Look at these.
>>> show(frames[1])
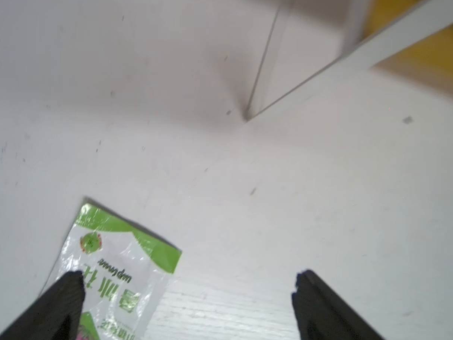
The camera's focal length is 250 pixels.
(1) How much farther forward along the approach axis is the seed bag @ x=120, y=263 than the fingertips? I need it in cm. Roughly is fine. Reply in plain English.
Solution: Something like 10 centimeters.
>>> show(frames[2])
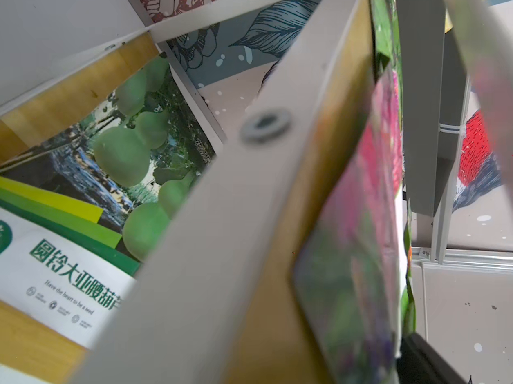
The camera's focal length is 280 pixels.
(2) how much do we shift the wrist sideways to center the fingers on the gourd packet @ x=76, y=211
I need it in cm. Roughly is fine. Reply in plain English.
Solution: About 13 centimeters to the left.
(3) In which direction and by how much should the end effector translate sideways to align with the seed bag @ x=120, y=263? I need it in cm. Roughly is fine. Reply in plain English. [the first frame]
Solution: About 7 centimeters to the left.
